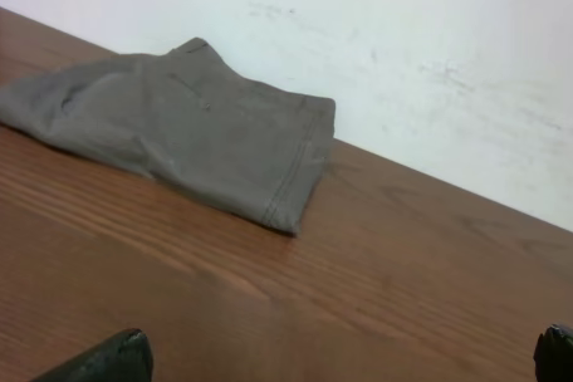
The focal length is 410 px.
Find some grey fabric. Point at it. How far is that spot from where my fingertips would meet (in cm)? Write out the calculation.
Where the fingertips would meet: pixel (340, 348), depth ~ 9.5 cm
Grey fabric: pixel (161, 116), depth ~ 41.5 cm
Ahead = object depth - fingertip depth = 41.5 - 9.5 = 32.0 cm
Right of the fingertips ~ -18.6 cm
Down from the fingertips ~ -12.4 cm
Straight-line distance = sqrt(ahead**2 + right**2 + down**2) = sqrt(32.0**2 + (-18.6)**2 + (-12.4)**2) = 39.0 cm
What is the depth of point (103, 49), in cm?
56.9
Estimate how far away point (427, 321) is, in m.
0.359
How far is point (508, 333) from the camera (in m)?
0.384
